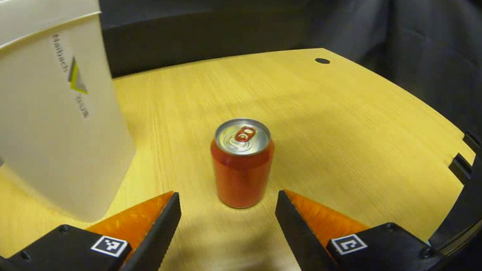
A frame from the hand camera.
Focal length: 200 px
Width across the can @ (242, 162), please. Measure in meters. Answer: 0.051 m
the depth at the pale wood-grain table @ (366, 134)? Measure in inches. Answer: 12.8 in
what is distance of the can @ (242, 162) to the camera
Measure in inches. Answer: 6.4 in
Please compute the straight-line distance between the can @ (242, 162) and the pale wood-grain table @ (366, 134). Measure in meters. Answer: 0.297 m
